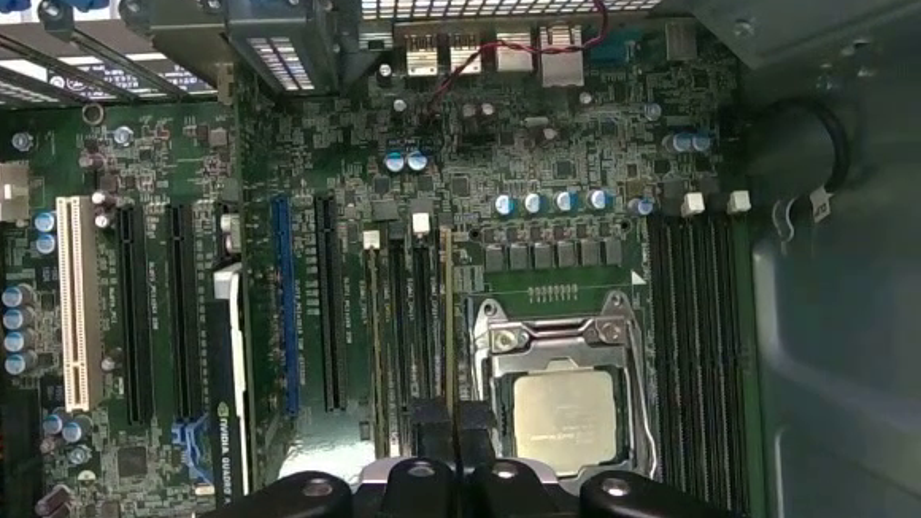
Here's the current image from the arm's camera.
If I drew a straight line from the silver processor at column 566, row 415 to the motherboard at column 540, row 178, how long would it be? (in cm)
10.1
Ignore everything else; how wide is the silver processor? (in cm)
4.4
How far does the camera sit from the motherboard? (in cm)
27.4
Where along the depth axis is the silver processor, counting from the camera? (in cm)
26.5
